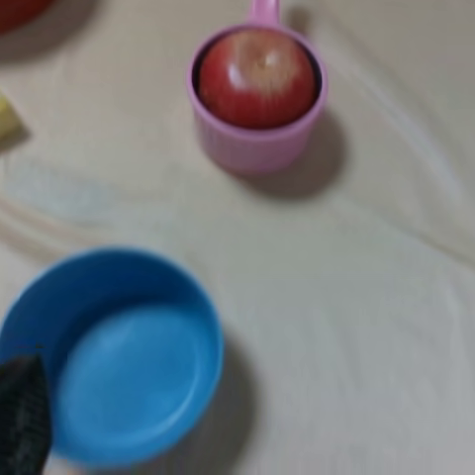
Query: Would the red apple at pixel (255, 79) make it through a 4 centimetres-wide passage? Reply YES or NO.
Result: NO
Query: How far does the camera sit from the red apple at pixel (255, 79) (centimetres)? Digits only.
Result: 35.1
